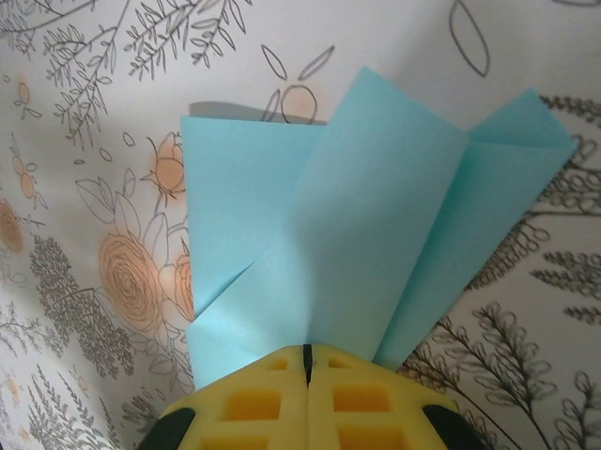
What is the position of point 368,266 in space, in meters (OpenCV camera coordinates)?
(0.014, 0.009, 0.078)

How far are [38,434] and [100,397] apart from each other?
130 millimetres

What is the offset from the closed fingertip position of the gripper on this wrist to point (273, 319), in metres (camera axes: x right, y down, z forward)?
(-0.009, -0.011, 0.004)

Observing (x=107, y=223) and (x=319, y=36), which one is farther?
(x=107, y=223)

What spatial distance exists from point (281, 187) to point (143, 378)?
11.3 centimetres

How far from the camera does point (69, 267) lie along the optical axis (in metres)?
0.16

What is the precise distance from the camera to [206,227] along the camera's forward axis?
4.06 inches

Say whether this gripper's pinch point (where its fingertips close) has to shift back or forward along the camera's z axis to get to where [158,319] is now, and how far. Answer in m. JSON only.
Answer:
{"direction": "forward", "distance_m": 0.039}

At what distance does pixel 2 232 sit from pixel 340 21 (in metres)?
0.22

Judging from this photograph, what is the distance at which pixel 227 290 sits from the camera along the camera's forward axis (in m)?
0.10

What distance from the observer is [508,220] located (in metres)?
0.06

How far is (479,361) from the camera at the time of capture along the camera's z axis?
71mm

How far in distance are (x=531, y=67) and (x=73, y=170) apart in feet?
0.49

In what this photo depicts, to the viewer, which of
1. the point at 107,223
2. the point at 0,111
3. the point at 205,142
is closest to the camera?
the point at 205,142

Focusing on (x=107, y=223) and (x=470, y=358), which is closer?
(x=470, y=358)

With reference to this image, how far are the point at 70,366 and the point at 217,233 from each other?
150 millimetres

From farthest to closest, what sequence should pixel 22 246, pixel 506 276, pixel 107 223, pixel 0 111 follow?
pixel 22 246 → pixel 0 111 → pixel 107 223 → pixel 506 276

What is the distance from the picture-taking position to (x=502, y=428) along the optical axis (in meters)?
0.07

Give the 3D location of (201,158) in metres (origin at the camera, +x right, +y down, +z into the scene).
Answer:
(-0.027, -0.018, 0.098)

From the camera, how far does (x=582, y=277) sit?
0.06m

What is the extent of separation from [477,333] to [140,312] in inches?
4.60

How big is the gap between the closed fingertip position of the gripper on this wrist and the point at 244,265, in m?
0.03

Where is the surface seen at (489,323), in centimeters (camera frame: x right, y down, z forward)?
(3.5, 1.9, 6.9)

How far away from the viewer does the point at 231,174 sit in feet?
0.31

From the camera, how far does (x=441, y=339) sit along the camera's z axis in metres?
0.07

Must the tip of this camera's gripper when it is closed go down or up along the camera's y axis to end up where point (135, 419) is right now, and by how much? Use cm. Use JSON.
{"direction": "down", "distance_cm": 5.2}
